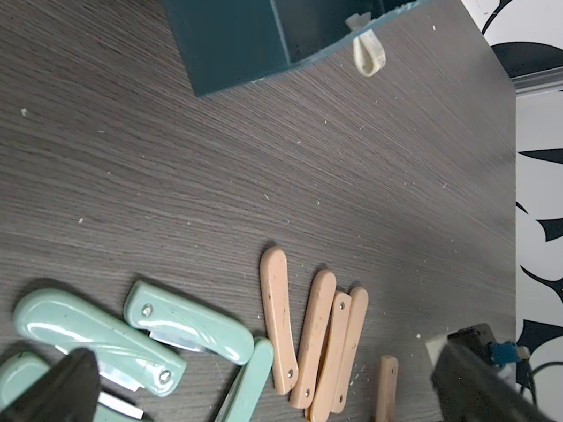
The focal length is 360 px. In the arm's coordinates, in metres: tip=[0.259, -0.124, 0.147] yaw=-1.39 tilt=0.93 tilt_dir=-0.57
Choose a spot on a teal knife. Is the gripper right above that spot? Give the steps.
Teal knife: at (182, 323)
Spot straight below the gripper: (94, 298)
Error right in the image ~ 0.050 m
Error up in the image ~ -0.019 m
Image right, in the arm's axes = (cos(yaw), sin(yaw)) = (cos(-1.39), sin(-1.39)) = (0.180, -0.984)
Image up, in the arm's axes = (-sin(yaw), cos(yaw)) = (0.984, 0.180)
Move = error right * image right + error up * image up = 0.050 * (0.180, -0.984) + (-0.019) * (0.984, 0.180) = (-0.010, -0.053) m
Target = tip + move = (0.259, -0.124) + (-0.010, -0.053) = (0.249, -0.177) m
Length of the move = sqrt((-0.010)**2 + (-0.053)**2) = 0.054 m
Lined up (within 0.02 m)? 0.054 >= 0.02, so no
